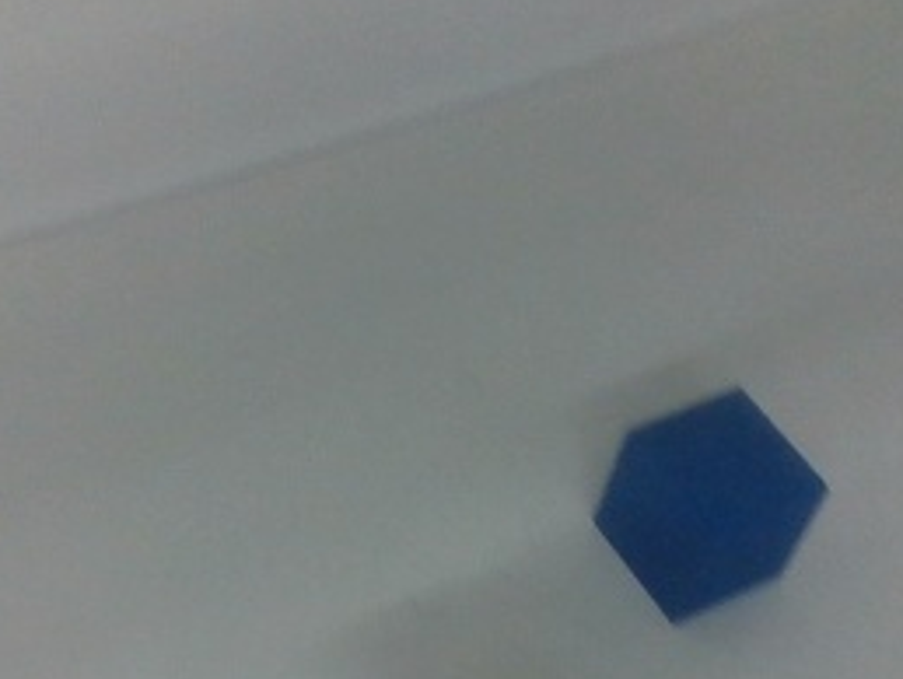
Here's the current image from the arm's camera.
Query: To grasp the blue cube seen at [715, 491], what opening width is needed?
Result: approx. 71mm
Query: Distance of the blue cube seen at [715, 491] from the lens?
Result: approx. 537mm
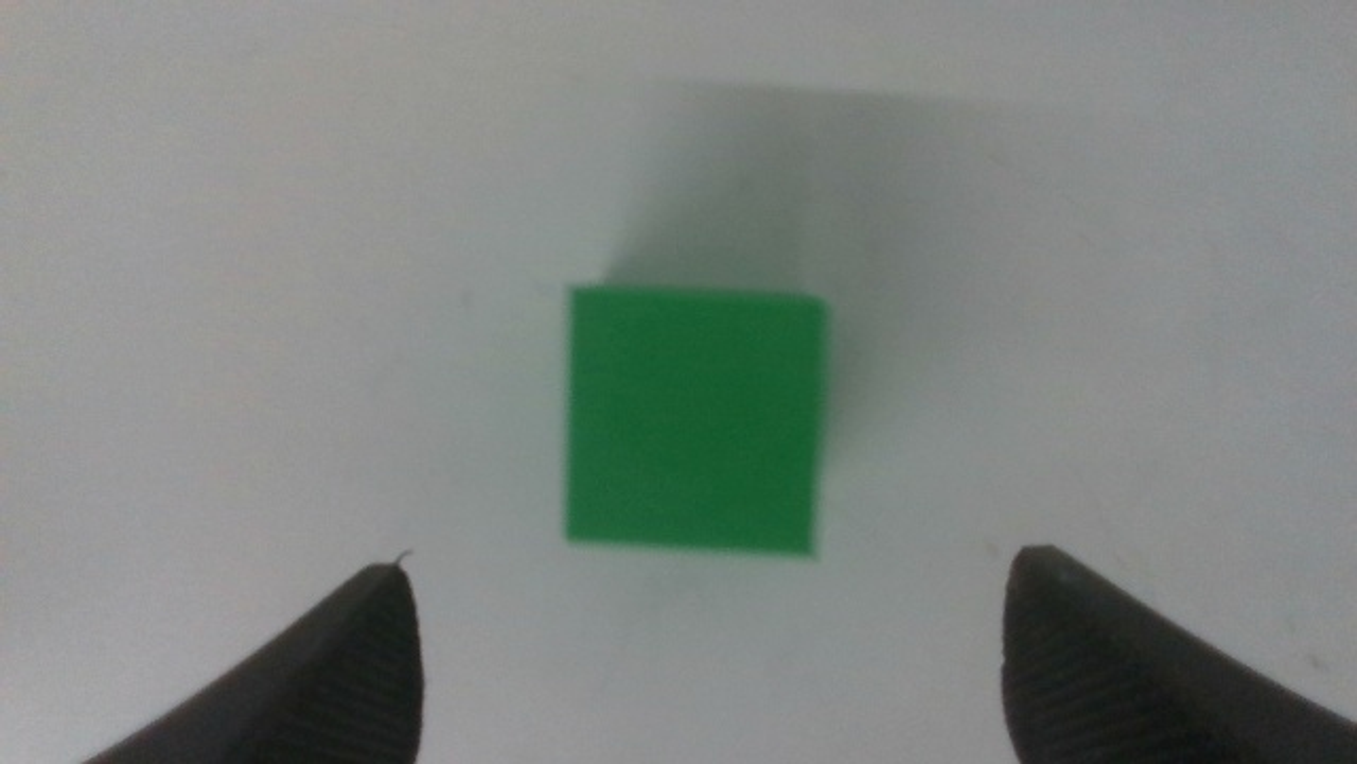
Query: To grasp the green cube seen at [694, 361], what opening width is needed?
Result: approx. 48mm
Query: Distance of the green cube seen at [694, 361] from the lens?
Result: approx. 182mm
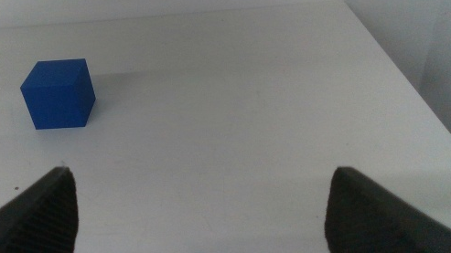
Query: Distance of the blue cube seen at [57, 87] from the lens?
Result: approx. 389mm
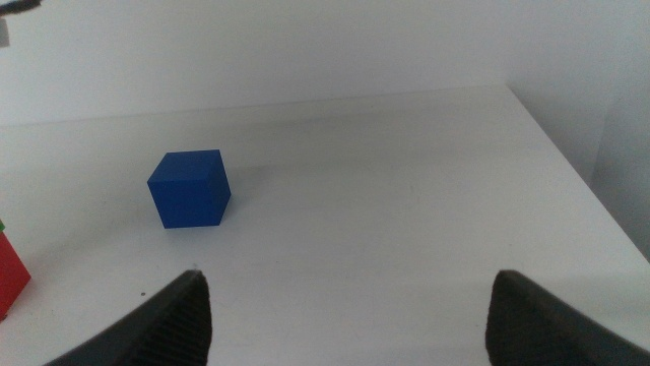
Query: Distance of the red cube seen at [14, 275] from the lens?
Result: approx. 359mm
